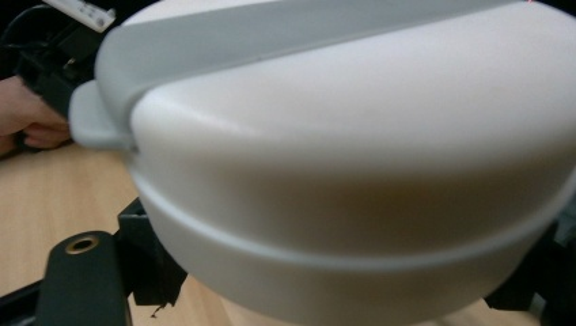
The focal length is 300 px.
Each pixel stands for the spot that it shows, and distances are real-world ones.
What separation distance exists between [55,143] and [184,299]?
24.7cm

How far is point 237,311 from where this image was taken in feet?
0.559

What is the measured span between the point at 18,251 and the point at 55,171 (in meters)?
0.095

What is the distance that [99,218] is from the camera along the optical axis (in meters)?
0.238

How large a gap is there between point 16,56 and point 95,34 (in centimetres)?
6.6

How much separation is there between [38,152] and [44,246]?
0.481 ft

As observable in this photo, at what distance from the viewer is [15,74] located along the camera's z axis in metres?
0.250

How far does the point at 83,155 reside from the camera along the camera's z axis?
0.304 metres

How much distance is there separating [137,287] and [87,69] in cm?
26.6

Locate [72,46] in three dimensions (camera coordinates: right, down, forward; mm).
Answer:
(-186, -100, 254)

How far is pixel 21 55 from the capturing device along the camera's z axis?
247mm

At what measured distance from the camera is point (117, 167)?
0.936 ft

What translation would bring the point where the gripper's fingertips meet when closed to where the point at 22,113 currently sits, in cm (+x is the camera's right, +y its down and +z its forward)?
(-25.4, -5.2, 15.9)

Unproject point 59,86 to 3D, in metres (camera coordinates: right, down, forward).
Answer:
(-0.199, -0.067, 0.255)

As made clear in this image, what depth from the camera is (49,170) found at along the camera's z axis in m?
0.290

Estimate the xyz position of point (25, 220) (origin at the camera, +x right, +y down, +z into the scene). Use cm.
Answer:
(-21.6, 4.8, 24.1)

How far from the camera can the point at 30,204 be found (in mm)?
256

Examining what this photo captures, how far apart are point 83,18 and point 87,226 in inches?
6.63

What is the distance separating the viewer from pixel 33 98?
0.874 ft
